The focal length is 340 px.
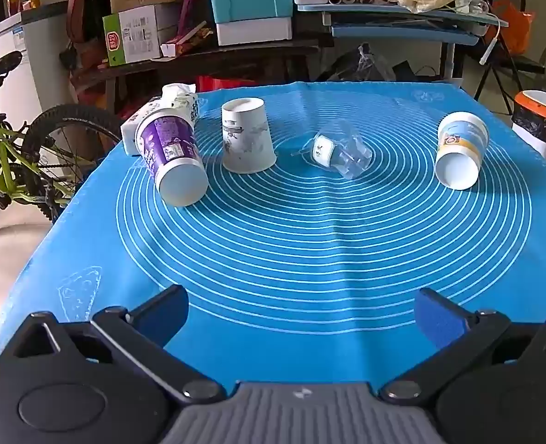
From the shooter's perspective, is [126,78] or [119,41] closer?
[119,41]

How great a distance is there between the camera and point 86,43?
1098 mm

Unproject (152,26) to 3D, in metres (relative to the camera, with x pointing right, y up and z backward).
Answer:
(-0.434, 0.670, -1.006)

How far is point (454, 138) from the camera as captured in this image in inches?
12.89

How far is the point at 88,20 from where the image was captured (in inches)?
40.44

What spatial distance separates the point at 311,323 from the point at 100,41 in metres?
1.365

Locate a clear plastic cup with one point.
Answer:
(340, 150)

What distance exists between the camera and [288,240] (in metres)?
0.302

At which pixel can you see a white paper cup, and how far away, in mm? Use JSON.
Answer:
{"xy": [247, 141], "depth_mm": 381}

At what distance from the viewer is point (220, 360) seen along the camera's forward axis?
8.48 inches

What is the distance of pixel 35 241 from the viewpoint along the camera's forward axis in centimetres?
107.0

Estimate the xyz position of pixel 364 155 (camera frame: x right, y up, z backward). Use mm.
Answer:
(97, 71, -352)

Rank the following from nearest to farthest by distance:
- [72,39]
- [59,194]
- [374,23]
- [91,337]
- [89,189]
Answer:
[91,337], [89,189], [59,194], [374,23], [72,39]

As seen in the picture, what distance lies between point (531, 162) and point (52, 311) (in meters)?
0.588

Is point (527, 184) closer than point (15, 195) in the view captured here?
Yes

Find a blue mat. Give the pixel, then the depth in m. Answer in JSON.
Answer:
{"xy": [303, 238], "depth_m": 0.303}

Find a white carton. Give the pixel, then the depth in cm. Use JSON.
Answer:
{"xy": [165, 109], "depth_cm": 39.6}

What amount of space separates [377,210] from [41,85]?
4.521 feet

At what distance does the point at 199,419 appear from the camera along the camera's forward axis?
5.5 centimetres

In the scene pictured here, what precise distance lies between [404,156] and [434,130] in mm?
107

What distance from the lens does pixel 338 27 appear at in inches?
37.95

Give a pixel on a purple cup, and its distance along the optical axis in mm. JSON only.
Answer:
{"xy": [172, 157], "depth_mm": 334}
